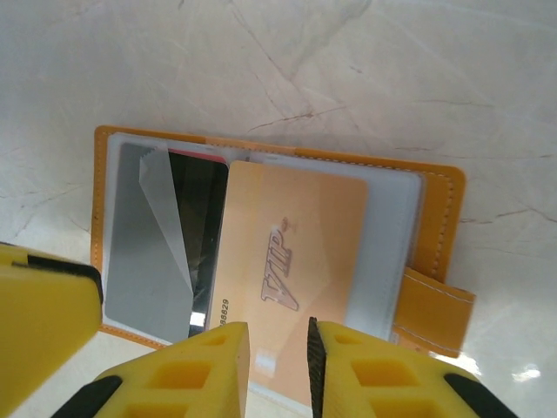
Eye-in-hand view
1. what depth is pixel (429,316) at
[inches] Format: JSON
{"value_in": 4.3}
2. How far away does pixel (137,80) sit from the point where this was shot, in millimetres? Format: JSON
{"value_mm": 158}
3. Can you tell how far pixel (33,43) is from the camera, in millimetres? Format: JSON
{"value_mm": 178}
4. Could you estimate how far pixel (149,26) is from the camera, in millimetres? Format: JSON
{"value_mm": 153}
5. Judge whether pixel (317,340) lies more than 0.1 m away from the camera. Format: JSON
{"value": false}
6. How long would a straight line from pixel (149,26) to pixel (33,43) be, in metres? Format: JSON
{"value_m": 0.074}
